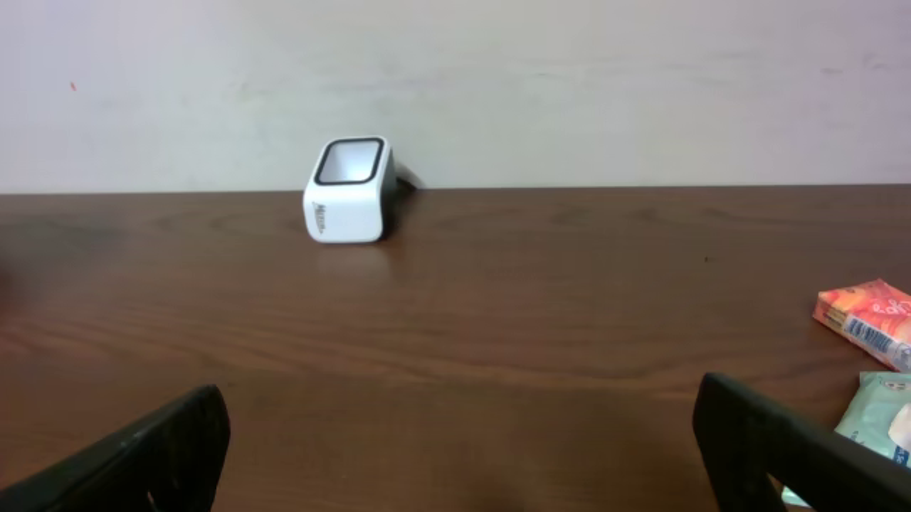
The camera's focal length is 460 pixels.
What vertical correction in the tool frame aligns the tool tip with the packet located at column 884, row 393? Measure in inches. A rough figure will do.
5 inches down
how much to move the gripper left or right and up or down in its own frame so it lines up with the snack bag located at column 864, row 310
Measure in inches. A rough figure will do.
12 inches to the right, then 4 inches down
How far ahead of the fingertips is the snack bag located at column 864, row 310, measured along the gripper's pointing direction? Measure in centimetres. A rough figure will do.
21 centimetres
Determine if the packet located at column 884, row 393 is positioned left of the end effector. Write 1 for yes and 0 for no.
0
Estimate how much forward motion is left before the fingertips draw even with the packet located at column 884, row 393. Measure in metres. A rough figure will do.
0.14 metres
